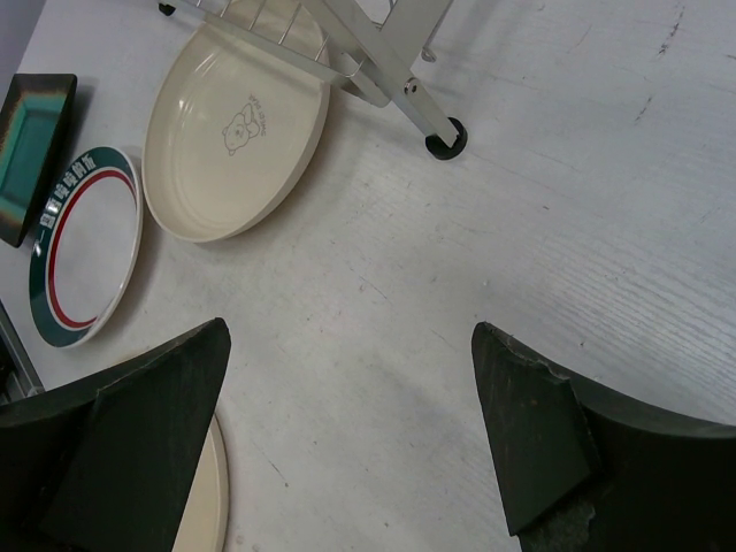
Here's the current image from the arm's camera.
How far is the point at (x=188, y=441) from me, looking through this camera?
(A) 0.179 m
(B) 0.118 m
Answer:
(B) 0.118 m
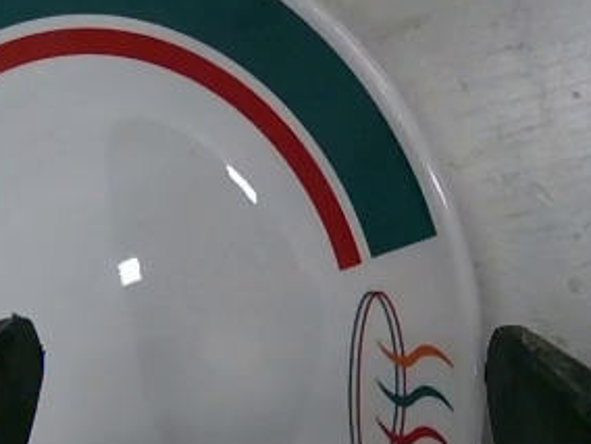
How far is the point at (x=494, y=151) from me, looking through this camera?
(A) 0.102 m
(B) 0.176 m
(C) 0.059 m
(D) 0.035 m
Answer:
(B) 0.176 m
